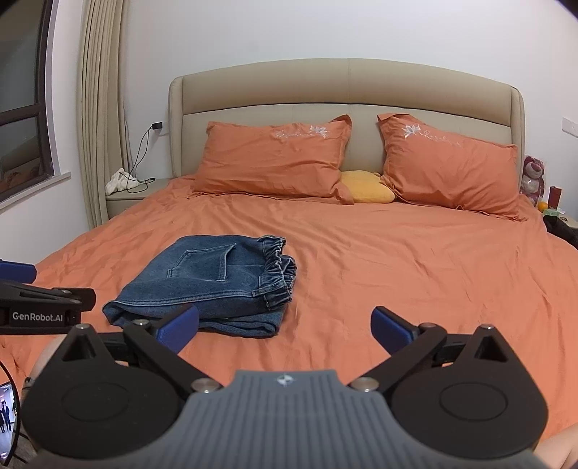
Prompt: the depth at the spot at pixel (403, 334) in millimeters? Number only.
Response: 94

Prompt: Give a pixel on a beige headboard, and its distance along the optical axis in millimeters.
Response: (346, 86), 1105 mm

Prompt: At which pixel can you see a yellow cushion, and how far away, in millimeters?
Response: (365, 187), 1018 mm

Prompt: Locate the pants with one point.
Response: (209, 281)

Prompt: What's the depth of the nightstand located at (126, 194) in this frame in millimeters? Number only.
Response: 1363

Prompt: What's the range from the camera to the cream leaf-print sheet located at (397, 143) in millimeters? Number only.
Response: not in the image

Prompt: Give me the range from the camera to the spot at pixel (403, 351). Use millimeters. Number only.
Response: 72

